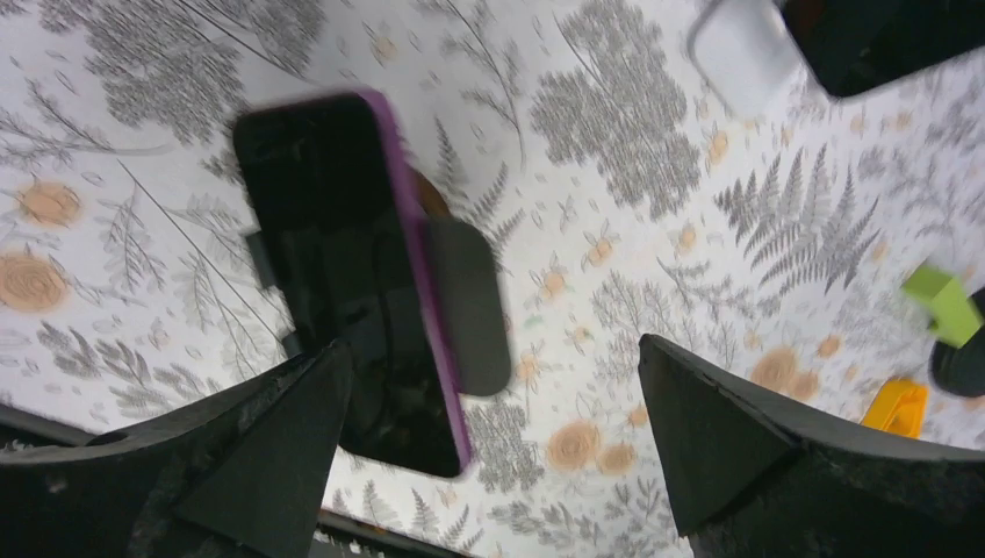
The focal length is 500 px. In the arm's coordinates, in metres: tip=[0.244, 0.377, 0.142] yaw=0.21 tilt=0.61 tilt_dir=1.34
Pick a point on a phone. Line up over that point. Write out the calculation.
Phone: at (320, 154)
Going straight down, the gripper lands at: (480, 324)
Error right in the image ≈ -0.044 m
Error up in the image ≈ 0.053 m
Image right, in the arm's axes = (cos(yaw), sin(yaw)) = (cos(0.21), sin(0.21)) = (0.978, 0.208)
Image up, in the arm's axes = (-sin(yaw), cos(yaw)) = (-0.208, 0.978)
Move = error right * image right + error up * image up = -0.044 * (0.978, 0.208) + 0.053 * (-0.208, 0.978) = (-0.054, 0.043) m
New position = tip + move = (0.244, 0.377) + (-0.054, 0.043) = (0.190, 0.420) m
Distance to move = sqrt((-0.054)^2 + 0.043^2) = 0.069 m
Already lined up (within 0.02 m)? 0.069 >= 0.02, so no
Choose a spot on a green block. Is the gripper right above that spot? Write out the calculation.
Green block: at (932, 285)
Going straight down, the gripper lands at: (480, 324)
Error right in the image ≈ 0.391 m
Error up in the image ≈ -0.065 m, ignoring height (the point only appears above the landing spot because of the viewpoint)
Image right, in the arm's axes = (cos(yaw), sin(yaw)) = (cos(0.21), sin(0.21)) = (0.978, 0.208)
Image up, in the arm's axes = (-sin(yaw), cos(yaw)) = (-0.208, 0.978)
Move = error right * image right + error up * image up = 0.391 * (0.978, 0.208) + (-0.065) * (-0.208, 0.978) = (0.396, 0.018) m
New position = tip + move = (0.244, 0.377) + (0.396, 0.018) = (0.640, 0.395) m
Distance to move = sqrt(0.396^2 + 0.018^2) = 0.396 m
Lined up (within 0.02 m)? 0.396 >= 0.02, so no
